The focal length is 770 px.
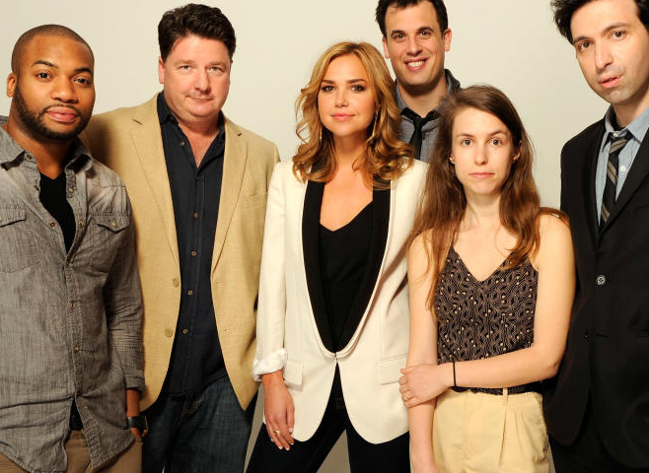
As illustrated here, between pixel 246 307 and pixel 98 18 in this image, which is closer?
pixel 246 307

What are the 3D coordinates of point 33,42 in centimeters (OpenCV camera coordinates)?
(-82, -55, 218)

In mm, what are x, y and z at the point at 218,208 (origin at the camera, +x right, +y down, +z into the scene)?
(-380, -100, 2750)

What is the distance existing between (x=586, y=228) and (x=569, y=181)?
21 cm

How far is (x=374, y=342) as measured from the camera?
8.07 feet

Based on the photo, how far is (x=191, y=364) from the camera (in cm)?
270

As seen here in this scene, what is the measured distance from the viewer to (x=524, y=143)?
2432mm

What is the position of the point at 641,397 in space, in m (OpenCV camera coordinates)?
(0.87, 0.44, 2.09)

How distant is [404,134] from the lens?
10.1ft

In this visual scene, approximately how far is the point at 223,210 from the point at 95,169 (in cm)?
51

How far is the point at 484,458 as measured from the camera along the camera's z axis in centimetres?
221

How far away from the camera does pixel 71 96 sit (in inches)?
85.1

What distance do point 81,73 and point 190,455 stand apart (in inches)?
56.8

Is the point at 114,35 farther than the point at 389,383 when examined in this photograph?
Yes

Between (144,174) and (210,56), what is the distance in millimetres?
474

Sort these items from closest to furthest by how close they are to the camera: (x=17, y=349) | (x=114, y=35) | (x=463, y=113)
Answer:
(x=17, y=349)
(x=463, y=113)
(x=114, y=35)

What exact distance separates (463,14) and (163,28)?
199 centimetres

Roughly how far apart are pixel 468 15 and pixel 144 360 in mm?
2619

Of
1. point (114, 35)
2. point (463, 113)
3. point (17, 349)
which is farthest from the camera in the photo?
point (114, 35)

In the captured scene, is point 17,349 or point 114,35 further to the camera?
point 114,35

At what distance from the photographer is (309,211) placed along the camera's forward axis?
254cm

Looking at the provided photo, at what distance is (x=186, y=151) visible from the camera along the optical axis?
2.78 metres

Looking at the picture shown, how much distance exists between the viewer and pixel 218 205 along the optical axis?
2.76 m
